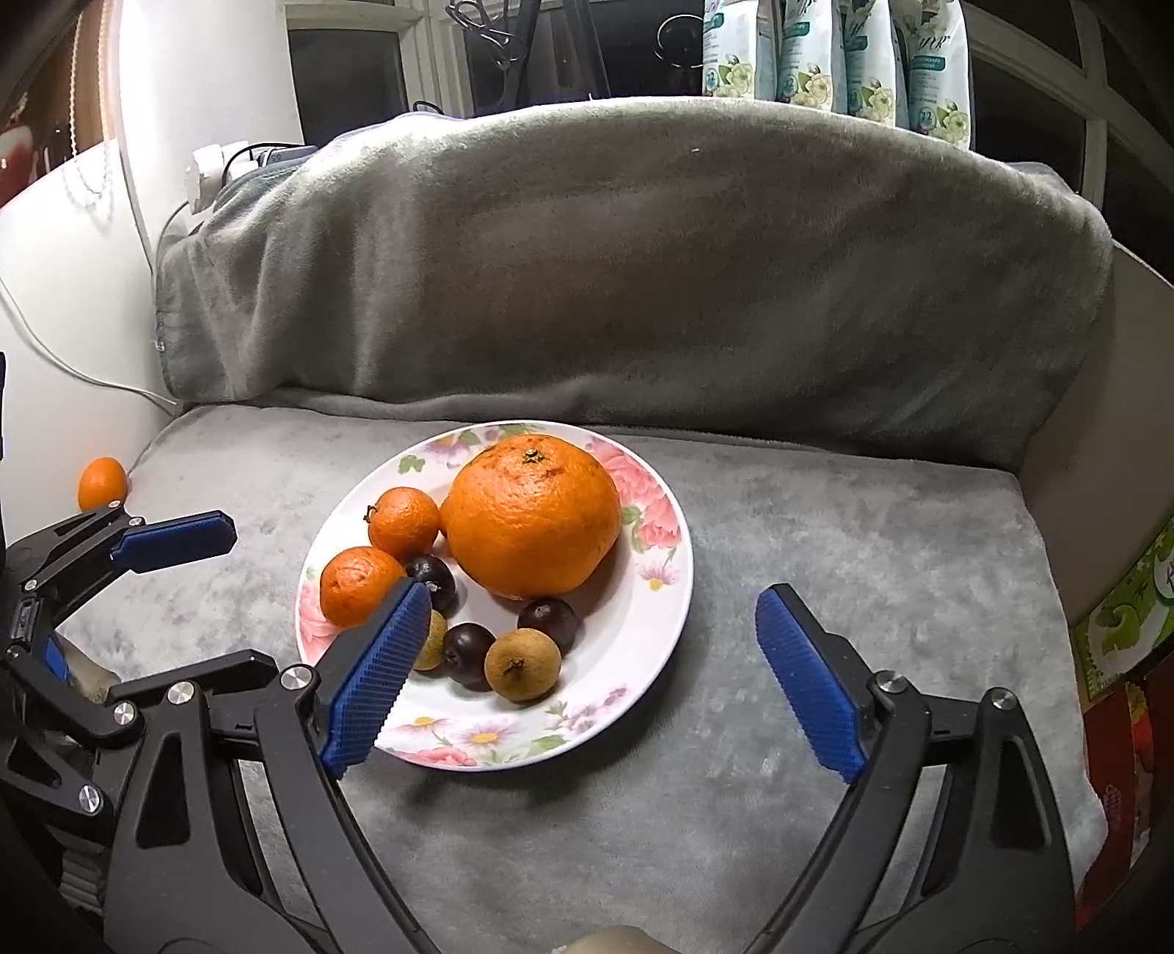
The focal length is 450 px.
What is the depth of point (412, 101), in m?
0.719
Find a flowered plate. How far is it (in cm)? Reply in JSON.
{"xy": [633, 604], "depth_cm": 17.5}
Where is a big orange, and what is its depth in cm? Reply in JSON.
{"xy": [532, 511], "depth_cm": 16.3}
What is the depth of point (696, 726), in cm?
14.7
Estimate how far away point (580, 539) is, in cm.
17.0
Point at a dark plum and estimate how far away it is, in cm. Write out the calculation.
Pixel: (548, 614)
Opposite edges: (526, 605), (576, 635)
Size in the image = sqrt((576 - 526)**2 + (635 - 605)**2) = 58 px
Real size ~ 2.3 cm
Depth = focal length * real size / size in the image = 450 * 2.3 / 58 = 17.8 cm
